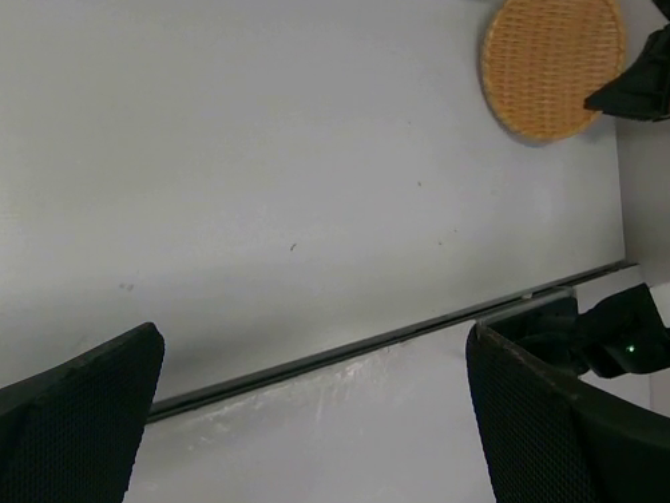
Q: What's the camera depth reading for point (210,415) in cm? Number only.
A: 38.0
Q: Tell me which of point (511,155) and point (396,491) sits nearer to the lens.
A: point (396,491)
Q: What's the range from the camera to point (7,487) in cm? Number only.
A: 7.7
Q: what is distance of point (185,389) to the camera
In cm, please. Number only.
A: 37.4
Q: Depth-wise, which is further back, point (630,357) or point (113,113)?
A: point (630,357)
